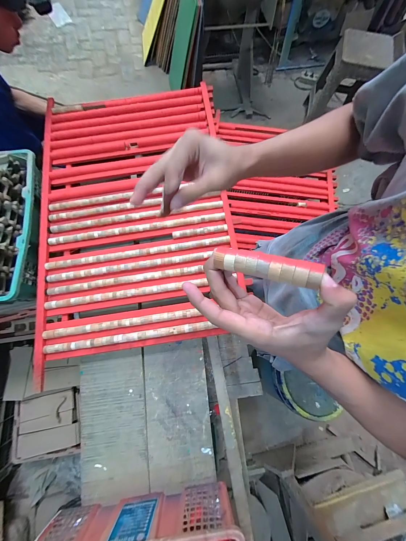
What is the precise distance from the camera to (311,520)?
2.441 ft

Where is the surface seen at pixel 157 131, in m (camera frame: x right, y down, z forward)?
(-0.163, -0.494, 0.765)

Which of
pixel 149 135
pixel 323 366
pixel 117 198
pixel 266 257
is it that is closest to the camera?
pixel 266 257

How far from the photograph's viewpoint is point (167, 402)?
2.020 feet

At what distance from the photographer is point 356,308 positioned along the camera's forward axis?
0.867 ft

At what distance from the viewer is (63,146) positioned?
758 millimetres

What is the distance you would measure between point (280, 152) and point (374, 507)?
1.249 metres

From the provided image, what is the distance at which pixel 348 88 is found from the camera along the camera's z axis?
1652mm

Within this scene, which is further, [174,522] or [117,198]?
[117,198]

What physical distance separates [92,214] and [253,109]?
170.4 cm

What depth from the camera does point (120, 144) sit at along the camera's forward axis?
74.6cm

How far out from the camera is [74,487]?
1.058m

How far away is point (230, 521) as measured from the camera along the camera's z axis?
440 millimetres

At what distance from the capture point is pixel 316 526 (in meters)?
0.727

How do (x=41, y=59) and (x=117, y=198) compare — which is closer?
(x=117, y=198)

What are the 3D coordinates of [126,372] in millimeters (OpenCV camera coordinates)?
(-224, 300, 632)

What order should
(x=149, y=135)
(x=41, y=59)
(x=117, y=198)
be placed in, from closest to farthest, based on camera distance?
(x=117, y=198)
(x=149, y=135)
(x=41, y=59)

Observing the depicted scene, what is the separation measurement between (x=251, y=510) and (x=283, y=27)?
3123 mm

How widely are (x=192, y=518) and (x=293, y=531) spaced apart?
81.9 cm

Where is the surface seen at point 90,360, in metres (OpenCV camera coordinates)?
(-0.331, 0.265, 0.634)

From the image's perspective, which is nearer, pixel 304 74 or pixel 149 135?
pixel 149 135

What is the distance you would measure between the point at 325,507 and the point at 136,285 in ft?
3.387

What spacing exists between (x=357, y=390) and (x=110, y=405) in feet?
2.053
